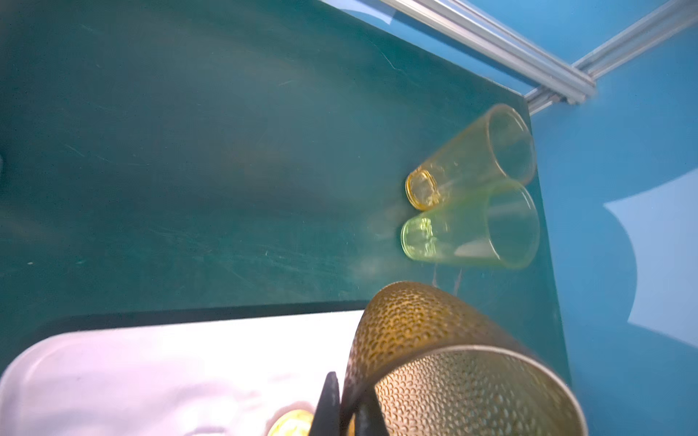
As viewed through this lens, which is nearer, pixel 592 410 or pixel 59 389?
pixel 59 389

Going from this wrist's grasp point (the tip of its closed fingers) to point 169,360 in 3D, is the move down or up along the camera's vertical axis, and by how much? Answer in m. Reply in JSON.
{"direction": "down", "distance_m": 0.049}

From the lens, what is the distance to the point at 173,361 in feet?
0.713

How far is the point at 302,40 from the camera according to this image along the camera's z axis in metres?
0.327

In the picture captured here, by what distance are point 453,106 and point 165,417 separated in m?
0.560

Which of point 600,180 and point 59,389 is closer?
point 59,389

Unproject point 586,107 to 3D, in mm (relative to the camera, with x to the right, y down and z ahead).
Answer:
(490, -253, 495)

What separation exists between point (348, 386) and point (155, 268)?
0.741 feet

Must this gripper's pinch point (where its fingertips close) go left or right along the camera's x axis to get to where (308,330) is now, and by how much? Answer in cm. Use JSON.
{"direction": "left", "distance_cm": 3.9}

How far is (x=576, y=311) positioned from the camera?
0.497m

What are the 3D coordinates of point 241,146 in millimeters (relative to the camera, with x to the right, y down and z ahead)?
(-116, -98, 273)

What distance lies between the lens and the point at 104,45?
0.233 metres

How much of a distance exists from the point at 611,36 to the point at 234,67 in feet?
2.077

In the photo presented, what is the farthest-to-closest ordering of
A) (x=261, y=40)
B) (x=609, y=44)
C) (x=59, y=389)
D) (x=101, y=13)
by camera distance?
1. (x=609, y=44)
2. (x=261, y=40)
3. (x=101, y=13)
4. (x=59, y=389)

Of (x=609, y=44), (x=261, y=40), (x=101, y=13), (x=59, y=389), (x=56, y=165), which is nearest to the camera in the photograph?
(x=59, y=389)

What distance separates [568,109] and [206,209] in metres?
0.713

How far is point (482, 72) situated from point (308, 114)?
1.343 feet

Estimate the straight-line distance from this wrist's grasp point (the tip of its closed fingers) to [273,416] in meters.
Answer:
0.202

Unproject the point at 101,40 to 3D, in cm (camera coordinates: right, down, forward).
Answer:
(-23.1, -17.9, 23.3)

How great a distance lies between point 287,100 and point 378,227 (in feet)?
0.630

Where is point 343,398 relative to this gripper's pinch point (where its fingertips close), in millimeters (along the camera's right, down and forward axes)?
(0, -2, -13)

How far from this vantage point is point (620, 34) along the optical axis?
1.401 feet

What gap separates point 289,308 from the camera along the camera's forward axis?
0.271 m

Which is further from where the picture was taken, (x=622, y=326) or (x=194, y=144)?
(x=622, y=326)

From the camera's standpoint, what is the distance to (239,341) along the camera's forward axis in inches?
9.54

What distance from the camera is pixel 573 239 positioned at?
0.507 m

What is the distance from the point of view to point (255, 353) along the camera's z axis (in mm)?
247
